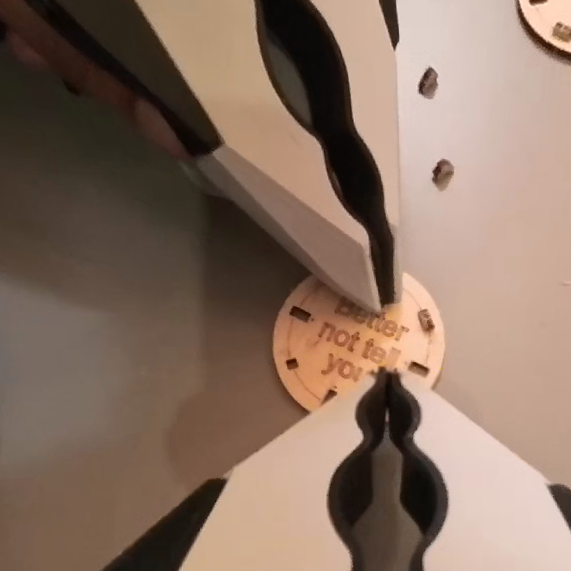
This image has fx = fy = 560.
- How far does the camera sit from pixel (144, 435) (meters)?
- roughly 0.179 m
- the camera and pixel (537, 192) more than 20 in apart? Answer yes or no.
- no
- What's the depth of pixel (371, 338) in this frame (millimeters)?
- roughly 173 mm
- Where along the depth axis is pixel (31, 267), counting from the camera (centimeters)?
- roughly 20.9 cm
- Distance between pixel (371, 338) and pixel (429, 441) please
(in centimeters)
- roughly 7.6 cm
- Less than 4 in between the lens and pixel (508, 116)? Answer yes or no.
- no
